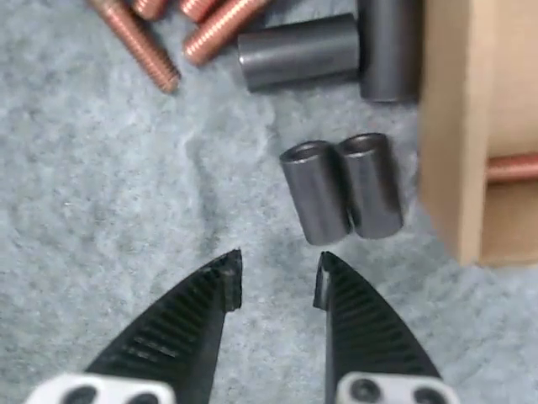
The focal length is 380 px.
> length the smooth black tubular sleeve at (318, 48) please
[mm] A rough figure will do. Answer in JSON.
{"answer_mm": 34}
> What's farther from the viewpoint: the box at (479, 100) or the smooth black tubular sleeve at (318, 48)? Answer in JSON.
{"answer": "smooth black tubular sleeve"}
